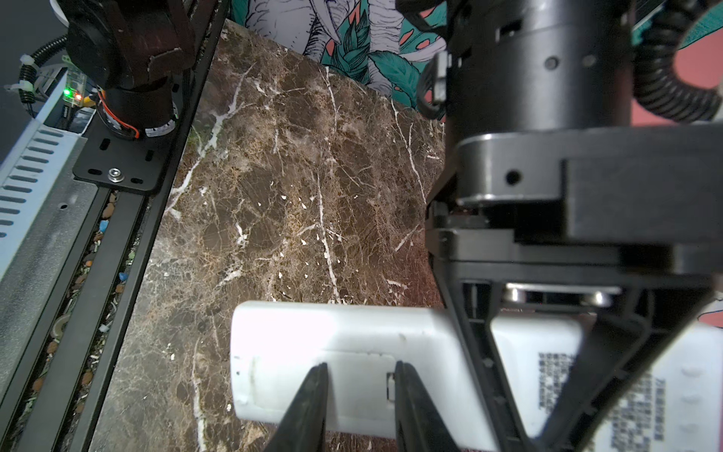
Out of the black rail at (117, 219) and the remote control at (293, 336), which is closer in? the remote control
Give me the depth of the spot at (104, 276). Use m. 0.247 m
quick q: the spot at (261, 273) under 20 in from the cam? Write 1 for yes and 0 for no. 1
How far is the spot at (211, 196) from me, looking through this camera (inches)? 12.7 in
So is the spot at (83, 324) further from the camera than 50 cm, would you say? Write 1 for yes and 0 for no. 0
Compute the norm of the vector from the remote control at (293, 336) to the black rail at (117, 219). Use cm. 28.8 cm
